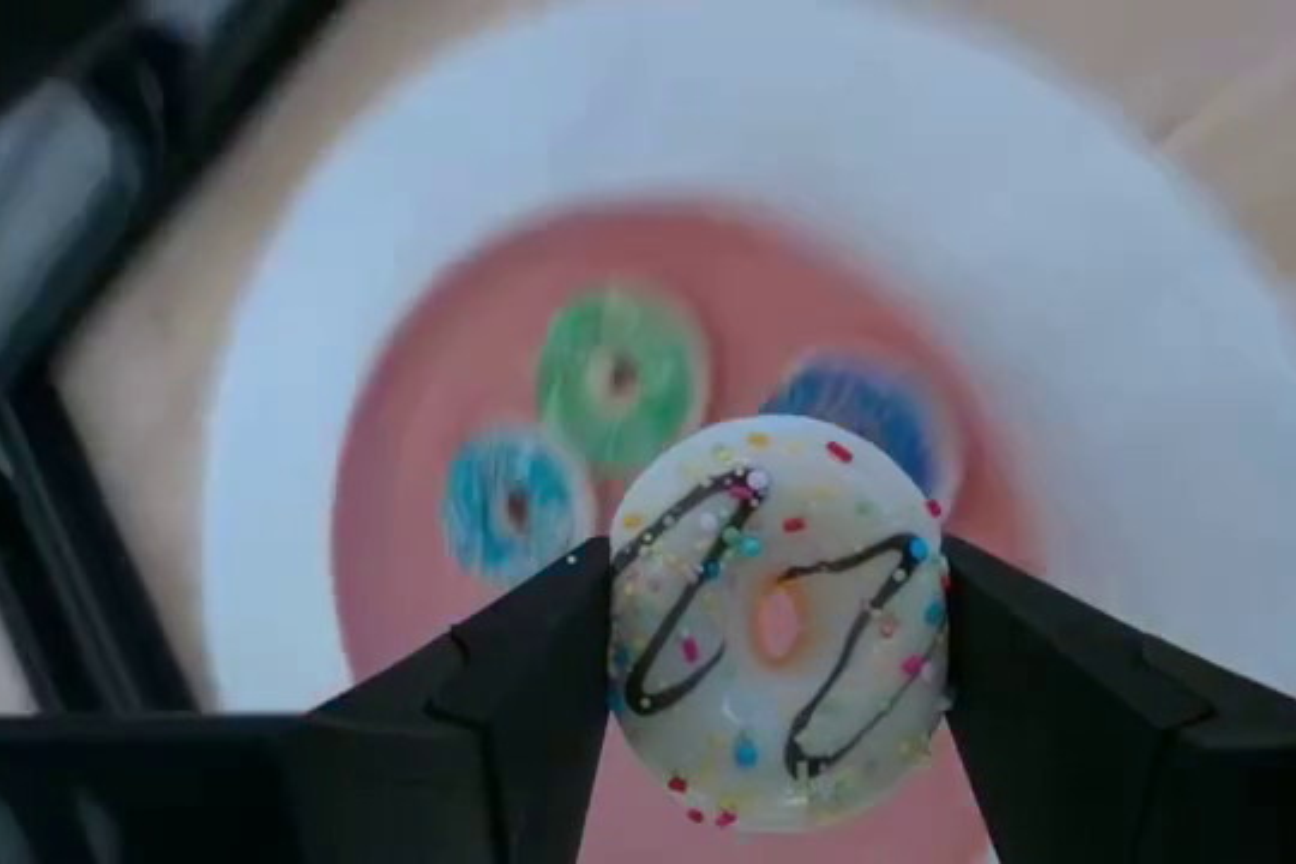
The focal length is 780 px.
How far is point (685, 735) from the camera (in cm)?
9.1
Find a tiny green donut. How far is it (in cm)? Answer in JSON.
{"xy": [622, 351], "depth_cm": 19.8}
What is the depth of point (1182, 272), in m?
0.161
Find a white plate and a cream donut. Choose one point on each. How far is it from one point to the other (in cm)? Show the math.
White plate: pixel (836, 116), depth: about 18.8 cm
Cream donut: pixel (778, 716), depth: about 9.0 cm
Offset in the image plane: about 11.3 cm
Depth offset = 18.8 - 9.0 = 9.8 cm
Total distance = sqrt(offset in the image plane^2 + depth offset^2) = sqrt(11.3^2 + 9.8^2) = 15.0 cm
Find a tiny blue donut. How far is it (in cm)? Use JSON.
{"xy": [517, 505], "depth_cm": 21.8}
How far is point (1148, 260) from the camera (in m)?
0.164
